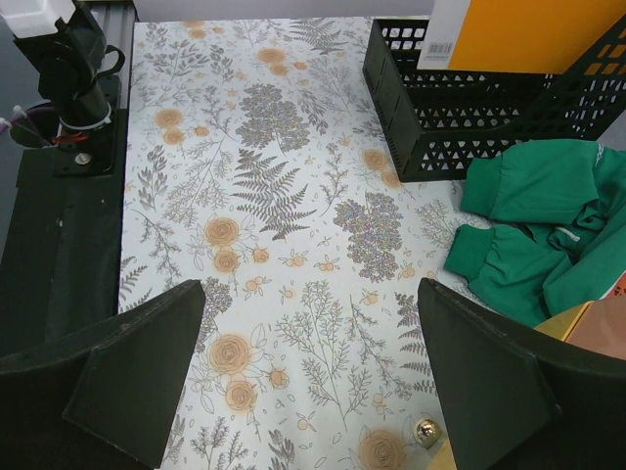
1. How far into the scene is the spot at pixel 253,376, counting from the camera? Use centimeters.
I'd say 37.3 centimeters.
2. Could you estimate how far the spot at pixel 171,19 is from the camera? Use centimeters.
Looks like 72.4 centimeters.
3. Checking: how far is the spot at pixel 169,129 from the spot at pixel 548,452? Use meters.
It comes to 0.565 meters.
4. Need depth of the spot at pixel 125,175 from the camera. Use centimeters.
Around 49.0 centimeters.
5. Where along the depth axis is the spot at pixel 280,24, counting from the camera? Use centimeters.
70.7 centimeters from the camera.
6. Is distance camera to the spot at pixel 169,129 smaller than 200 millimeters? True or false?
False
